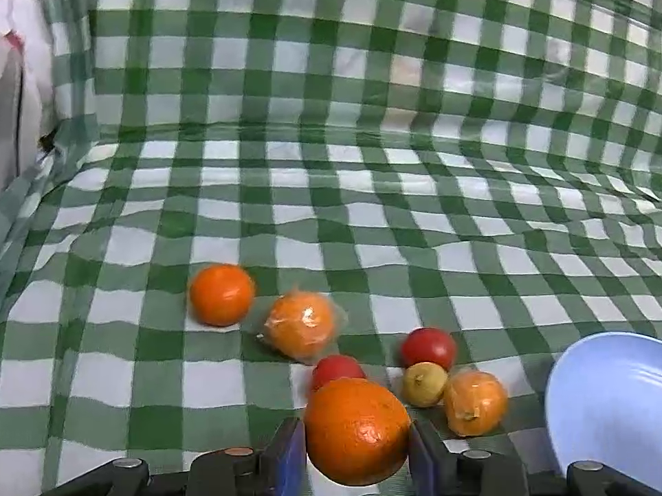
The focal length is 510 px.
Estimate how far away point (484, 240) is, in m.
0.43
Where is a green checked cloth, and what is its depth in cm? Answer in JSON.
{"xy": [478, 94], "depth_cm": 53.3}
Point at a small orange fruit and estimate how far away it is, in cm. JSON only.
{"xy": [357, 426], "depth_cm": 15.0}
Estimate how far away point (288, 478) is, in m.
0.11
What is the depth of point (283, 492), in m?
0.10
